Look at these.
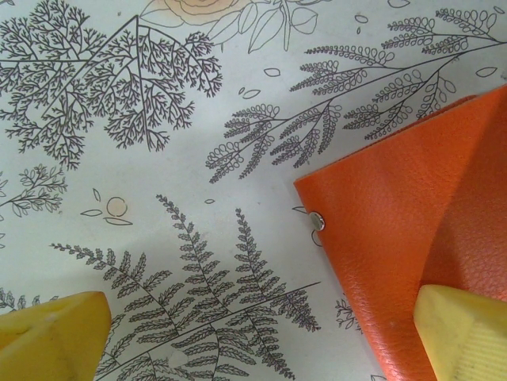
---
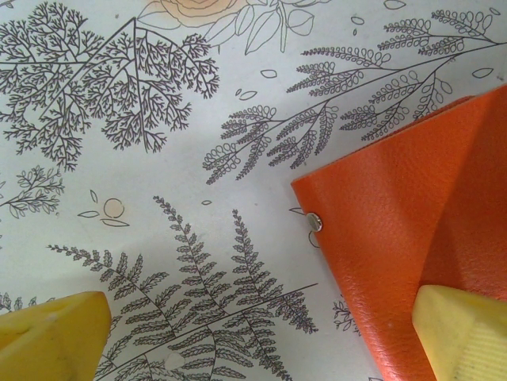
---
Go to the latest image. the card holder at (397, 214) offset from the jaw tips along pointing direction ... 0.009 m
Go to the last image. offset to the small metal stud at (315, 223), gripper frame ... Right: 0.017 m, up: 0.021 m and forward: 0.013 m
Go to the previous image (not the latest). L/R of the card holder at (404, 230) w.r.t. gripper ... Right
